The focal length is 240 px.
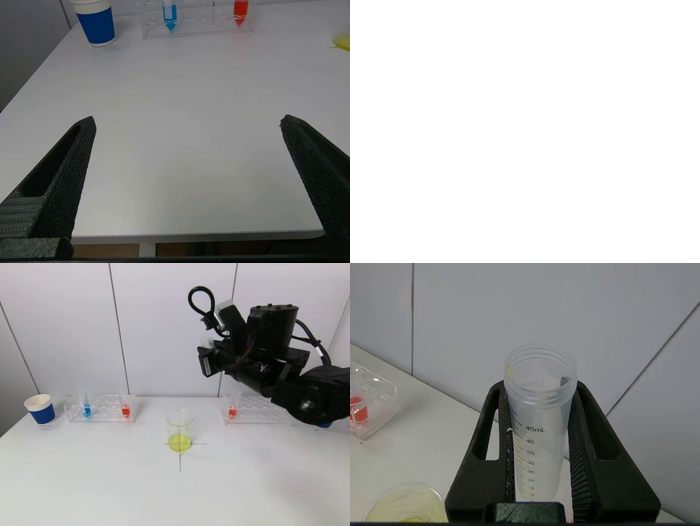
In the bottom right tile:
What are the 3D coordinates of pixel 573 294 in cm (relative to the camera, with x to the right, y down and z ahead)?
(6.5, -13.5, 32.6)

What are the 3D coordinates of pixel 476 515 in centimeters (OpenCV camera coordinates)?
(-1.9, 4.7, 9.1)

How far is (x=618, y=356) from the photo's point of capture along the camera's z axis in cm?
35.2

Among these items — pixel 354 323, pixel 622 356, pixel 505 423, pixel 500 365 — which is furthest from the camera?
pixel 354 323

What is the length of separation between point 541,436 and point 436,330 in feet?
1.19

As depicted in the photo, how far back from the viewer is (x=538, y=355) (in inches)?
6.63

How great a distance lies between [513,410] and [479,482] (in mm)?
62

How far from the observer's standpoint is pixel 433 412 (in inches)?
18.30

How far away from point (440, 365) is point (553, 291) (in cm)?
27.5

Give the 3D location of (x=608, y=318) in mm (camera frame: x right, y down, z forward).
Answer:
(114, -103, 328)

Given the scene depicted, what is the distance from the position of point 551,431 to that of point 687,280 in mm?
258

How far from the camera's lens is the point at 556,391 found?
0.14m

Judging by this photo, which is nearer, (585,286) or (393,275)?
(585,286)

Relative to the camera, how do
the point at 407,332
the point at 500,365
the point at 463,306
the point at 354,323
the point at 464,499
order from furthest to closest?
the point at 354,323, the point at 407,332, the point at 500,365, the point at 463,306, the point at 464,499

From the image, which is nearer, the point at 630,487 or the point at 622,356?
the point at 630,487

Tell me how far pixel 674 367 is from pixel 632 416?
103 millimetres

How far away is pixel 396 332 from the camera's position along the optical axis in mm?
473

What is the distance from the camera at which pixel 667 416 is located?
0.38m

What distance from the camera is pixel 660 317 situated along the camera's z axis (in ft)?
1.00

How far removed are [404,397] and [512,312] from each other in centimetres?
27.7

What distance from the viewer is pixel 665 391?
1.173 ft

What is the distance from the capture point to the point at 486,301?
1.224ft
